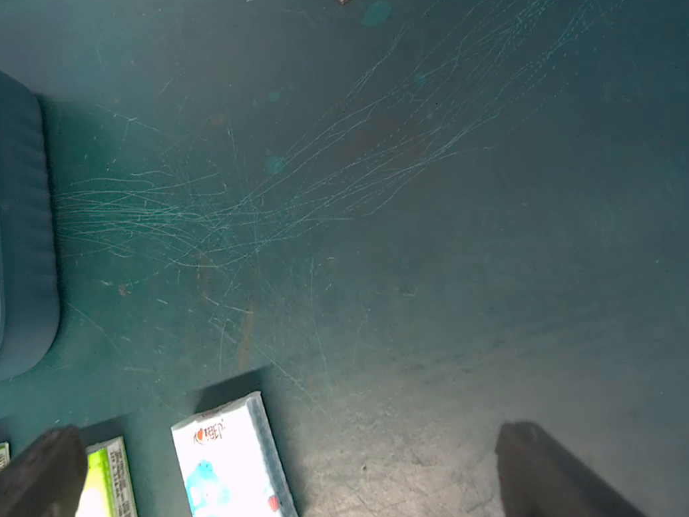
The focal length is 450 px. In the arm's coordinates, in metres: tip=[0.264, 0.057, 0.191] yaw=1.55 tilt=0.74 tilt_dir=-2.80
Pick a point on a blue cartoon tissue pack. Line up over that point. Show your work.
Blue cartoon tissue pack: pixel (229, 466)
Spot straight below the gripper: (378, 367)
Gap right in the image ≈ -0.084 m
Gap up in the image ≈ -0.051 m
Image right, in the arm's axes = (cos(yaw), sin(yaw)) = (cos(1.55), sin(1.55)) = (0.021, 1.000)
Image up, in the arm's axes = (-sin(yaw), cos(yaw)) = (-1.000, 0.021)
Move = gap right × image right + gap up × image up = -0.084 × (0.021, 1.000) + (-0.051) × (-1.000, 0.021) = (0.049, -0.085) m
Goal = tip + move = (0.264, 0.057) + (0.049, -0.085) = (0.313, -0.028) m
Distance to move = √(0.049² + (-0.085)²) = 0.098 m
Already lined up (within 0.02 m)? 0.098 ≥ 0.02, so no
